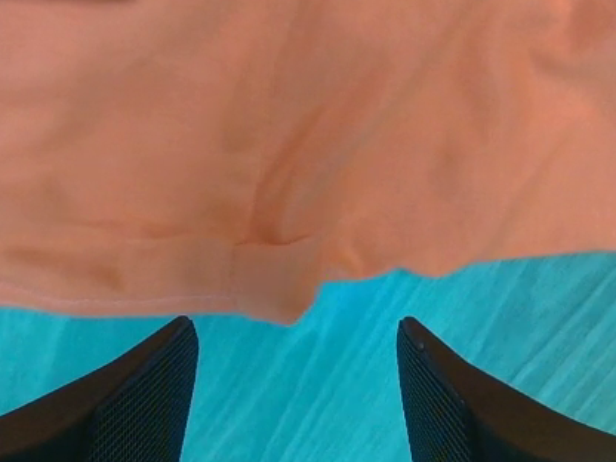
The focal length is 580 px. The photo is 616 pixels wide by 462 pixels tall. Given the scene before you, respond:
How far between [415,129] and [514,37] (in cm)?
3.9

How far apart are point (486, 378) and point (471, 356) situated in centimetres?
12.5

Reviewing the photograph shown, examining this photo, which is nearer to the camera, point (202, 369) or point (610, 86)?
point (610, 86)

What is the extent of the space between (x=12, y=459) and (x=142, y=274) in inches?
5.40

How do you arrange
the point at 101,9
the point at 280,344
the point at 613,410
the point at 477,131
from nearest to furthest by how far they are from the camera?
the point at 101,9 < the point at 477,131 < the point at 280,344 < the point at 613,410

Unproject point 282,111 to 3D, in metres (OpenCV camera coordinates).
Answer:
(-0.008, -0.036, 0.177)

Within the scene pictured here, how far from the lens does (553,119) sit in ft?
0.599

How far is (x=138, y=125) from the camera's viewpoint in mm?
176

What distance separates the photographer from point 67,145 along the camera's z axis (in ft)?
0.581

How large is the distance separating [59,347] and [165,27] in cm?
11.7

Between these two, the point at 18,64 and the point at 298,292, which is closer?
the point at 18,64

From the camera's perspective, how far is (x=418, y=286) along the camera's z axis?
0.205 metres

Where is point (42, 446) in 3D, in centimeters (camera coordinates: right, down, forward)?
(-3.2, 2.6, 6.9)

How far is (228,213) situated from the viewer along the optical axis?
190mm

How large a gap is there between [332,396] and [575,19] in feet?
0.501

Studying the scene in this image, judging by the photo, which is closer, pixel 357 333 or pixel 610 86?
pixel 610 86

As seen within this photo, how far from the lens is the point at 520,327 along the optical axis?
0.215 m

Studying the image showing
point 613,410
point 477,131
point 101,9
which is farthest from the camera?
point 613,410

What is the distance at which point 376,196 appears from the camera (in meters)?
0.190

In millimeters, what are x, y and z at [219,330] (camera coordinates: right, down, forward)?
(-32, 36, 208)

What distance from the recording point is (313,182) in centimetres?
18.7

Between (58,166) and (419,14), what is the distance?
117 mm

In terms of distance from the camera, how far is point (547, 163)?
0.619 feet
